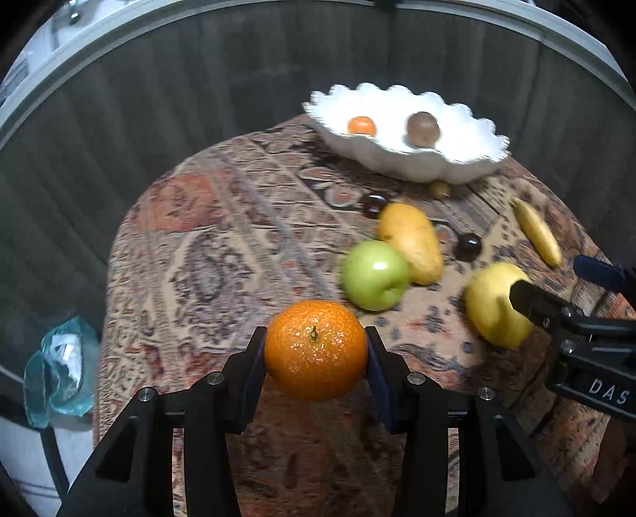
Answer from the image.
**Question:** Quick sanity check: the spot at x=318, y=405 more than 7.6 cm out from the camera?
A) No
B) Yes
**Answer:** B

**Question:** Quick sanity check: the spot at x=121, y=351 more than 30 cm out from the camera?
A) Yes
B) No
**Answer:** B

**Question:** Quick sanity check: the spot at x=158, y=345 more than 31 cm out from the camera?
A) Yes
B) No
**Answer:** B

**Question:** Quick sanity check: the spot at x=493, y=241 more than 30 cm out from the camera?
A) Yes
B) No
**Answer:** B

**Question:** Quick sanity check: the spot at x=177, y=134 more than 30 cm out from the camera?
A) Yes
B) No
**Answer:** A

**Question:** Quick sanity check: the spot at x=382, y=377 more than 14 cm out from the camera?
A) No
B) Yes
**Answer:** A

